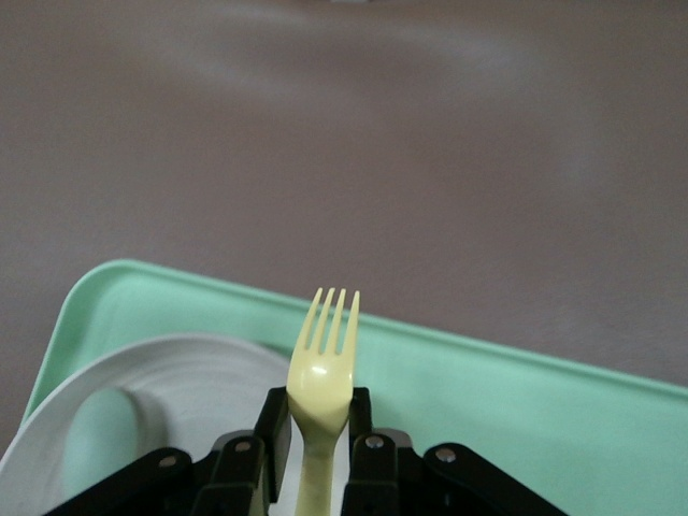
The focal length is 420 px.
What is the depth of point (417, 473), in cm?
11.1
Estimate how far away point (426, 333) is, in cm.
21.0
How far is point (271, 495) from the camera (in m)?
0.126
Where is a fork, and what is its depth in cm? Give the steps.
Pixel: (323, 371)
Opposite edges: (288, 399), (349, 404)
Apparent span = sqrt((349 - 288)**2 + (404 - 399)**2) = 61 px
True span ~ 2.2 cm
Distance = focal length * true span / apparent span = 420 * 2.2 / 61 = 15.1 cm
